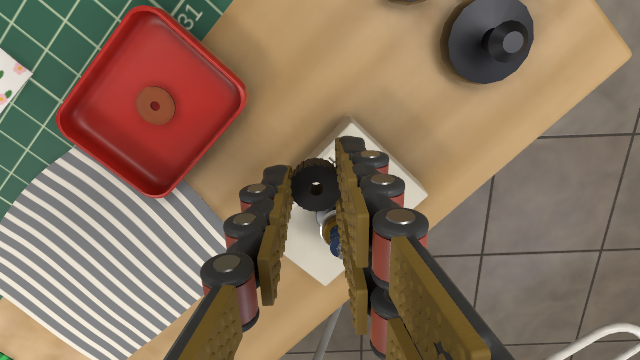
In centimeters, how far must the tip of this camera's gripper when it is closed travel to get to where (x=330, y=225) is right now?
8.4

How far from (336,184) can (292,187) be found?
20 millimetres

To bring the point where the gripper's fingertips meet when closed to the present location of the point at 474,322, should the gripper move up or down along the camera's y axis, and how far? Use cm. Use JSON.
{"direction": "down", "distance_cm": 1.7}

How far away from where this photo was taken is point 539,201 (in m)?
1.247

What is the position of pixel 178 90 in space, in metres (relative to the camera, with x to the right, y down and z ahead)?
(-0.100, -0.063, 0.271)

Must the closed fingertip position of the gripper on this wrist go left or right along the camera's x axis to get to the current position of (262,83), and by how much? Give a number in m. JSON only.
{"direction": "left", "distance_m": 0.039}

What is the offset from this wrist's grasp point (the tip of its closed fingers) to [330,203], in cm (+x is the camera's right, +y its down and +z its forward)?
(0.7, 0.3, 1.1)

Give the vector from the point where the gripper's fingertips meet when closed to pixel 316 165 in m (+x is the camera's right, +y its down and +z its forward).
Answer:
(0.001, -0.015, 0.004)

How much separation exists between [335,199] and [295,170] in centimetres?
2.3

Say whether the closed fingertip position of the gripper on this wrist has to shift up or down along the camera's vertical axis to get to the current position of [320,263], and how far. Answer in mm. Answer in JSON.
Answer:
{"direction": "down", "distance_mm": 57}

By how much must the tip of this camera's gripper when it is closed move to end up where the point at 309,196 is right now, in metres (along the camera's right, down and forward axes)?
(-0.002, -0.001, 0.009)

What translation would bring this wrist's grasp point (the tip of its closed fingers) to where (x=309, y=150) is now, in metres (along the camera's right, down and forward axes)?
(-0.006, -0.031, 0.125)

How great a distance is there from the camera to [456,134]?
0.291 meters

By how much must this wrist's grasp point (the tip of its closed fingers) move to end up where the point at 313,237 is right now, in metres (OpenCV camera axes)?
(-0.002, 0.035, 0.121)

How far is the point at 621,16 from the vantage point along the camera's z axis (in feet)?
3.423

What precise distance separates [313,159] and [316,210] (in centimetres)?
2.4

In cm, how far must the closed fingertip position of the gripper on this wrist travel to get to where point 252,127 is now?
13.5

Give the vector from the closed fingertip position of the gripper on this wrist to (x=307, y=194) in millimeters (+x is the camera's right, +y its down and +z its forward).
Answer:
(-3, -2, 9)

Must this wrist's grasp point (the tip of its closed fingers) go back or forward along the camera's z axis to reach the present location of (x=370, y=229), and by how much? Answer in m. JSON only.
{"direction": "back", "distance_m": 0.050}

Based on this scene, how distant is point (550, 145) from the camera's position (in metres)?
1.177
